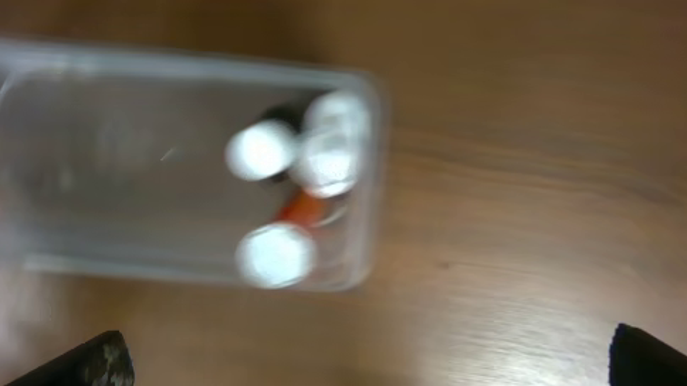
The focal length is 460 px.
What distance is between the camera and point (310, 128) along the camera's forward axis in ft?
0.874

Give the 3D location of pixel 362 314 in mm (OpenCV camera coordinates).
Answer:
(17, 104, 396)

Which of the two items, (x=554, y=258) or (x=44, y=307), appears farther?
(x=44, y=307)

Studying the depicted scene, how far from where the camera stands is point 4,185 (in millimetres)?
390

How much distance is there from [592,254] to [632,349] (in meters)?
0.333

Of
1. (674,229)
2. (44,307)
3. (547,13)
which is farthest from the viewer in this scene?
(44,307)

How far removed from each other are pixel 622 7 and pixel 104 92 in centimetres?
41.0

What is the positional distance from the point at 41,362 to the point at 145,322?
0.107 meters

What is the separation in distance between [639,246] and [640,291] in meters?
0.040

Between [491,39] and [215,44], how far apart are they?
0.215 m

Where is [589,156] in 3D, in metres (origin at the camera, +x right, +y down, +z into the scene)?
(0.197, -0.029, 0.362)

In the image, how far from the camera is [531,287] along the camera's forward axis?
1.260ft

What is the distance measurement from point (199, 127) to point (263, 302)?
0.516 ft

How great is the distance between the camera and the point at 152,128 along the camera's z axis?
0.375 metres

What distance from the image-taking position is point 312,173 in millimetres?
270

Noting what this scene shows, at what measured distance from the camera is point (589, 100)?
354 mm

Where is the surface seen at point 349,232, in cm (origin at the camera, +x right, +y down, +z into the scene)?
(0.6, 3.2, 38.3)

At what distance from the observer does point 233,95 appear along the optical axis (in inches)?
14.46

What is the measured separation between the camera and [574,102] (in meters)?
0.355

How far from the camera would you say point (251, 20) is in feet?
1.169

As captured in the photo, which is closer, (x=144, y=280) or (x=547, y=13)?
(x=547, y=13)

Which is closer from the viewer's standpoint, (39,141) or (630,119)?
(630,119)

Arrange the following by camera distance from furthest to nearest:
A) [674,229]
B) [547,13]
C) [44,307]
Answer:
[44,307] > [674,229] > [547,13]
